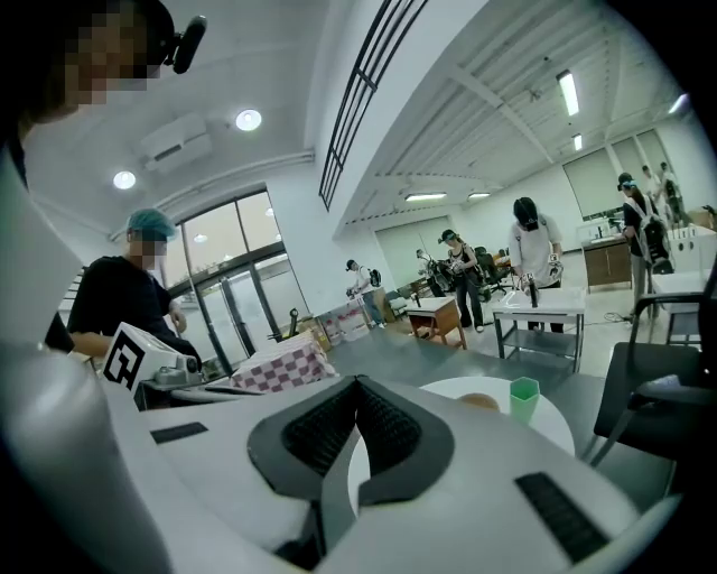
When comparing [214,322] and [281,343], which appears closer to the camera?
[281,343]

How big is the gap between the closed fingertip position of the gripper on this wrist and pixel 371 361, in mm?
2327

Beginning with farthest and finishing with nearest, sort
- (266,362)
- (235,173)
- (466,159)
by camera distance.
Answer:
1. (235,173)
2. (466,159)
3. (266,362)

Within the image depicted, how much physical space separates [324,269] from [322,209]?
1.572m

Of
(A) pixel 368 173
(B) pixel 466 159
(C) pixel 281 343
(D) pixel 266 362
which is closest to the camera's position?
(D) pixel 266 362

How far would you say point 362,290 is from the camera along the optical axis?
365.0 centimetres

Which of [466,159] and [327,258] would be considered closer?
[466,159]

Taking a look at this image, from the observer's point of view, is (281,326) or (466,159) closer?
(466,159)

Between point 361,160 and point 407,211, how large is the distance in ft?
11.084

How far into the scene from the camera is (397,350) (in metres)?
2.278

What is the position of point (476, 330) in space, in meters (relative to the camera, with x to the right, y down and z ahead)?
(1.796, 0.572, 2.254)

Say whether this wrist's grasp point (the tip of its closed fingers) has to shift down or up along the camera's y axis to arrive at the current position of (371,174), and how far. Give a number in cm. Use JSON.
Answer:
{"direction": "up", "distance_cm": 163.0}

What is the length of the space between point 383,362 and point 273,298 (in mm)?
2951

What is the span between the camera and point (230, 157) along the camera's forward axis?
8.457ft

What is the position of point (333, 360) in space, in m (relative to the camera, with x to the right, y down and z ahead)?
(-0.436, 1.143, 2.727)

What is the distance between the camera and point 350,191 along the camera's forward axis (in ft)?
7.899

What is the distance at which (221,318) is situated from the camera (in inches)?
130.19

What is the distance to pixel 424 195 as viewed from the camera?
3.077 m

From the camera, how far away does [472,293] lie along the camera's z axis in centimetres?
226.4

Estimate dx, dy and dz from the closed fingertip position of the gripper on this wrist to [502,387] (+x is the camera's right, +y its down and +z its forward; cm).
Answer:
(40.9, 21.3, 24.6)

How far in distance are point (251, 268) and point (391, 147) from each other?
3.696 m

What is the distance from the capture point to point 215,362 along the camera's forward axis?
316.7cm

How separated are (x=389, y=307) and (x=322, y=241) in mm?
2355

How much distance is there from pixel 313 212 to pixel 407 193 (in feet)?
7.538

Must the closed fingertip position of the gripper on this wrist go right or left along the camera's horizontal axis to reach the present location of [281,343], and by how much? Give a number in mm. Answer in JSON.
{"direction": "left", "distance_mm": 821}

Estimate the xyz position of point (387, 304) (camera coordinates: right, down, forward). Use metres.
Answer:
(0.716, 0.301, 4.295)

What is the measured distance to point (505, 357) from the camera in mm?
1245
